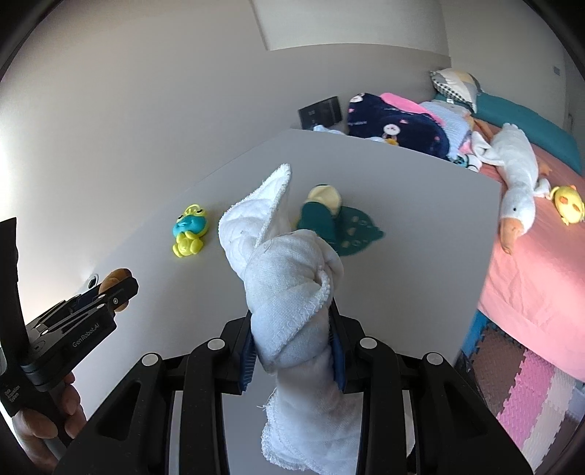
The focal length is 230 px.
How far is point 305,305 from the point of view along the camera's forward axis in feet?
0.262

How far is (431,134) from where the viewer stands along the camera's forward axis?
1.380 feet

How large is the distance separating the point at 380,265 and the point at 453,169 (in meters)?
0.227

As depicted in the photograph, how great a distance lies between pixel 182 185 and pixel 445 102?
1.614 meters

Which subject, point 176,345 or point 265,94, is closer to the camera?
point 176,345

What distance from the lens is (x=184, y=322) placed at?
206 mm

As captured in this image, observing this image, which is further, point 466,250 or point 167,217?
point 167,217

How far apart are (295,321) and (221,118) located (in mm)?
450

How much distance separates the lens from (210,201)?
35.5 cm

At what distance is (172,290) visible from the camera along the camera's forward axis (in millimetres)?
240

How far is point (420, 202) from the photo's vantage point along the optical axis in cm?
24.0

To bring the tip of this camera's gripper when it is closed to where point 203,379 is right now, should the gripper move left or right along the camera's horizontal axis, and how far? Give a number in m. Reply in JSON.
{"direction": "left", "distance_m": 0.028}

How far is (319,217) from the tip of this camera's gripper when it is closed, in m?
0.103

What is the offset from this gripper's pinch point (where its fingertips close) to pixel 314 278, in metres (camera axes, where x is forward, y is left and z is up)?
(-0.040, -0.007, 0.023)

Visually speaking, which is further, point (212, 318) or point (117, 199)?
point (117, 199)

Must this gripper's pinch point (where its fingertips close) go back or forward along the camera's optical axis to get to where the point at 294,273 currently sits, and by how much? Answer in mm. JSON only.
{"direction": "back", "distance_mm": 41}

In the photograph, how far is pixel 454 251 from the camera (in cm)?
18.5

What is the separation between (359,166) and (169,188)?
0.353 m

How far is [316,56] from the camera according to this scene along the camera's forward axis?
0.448 meters

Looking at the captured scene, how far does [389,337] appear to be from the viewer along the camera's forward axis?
0.504ft

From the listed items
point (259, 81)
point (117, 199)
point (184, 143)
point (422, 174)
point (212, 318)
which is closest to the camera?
point (212, 318)

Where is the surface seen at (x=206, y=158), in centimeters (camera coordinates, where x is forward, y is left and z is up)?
(41.3, 17.7, 18.0)

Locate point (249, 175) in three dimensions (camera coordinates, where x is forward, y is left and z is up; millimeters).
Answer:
(382, 77, 126)

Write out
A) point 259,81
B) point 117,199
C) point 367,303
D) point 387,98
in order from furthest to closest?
point 387,98 → point 259,81 → point 117,199 → point 367,303

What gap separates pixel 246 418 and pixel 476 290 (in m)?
0.225

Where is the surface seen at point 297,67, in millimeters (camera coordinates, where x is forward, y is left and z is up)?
(434, -12, 453)

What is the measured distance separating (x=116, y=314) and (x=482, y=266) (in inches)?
17.74
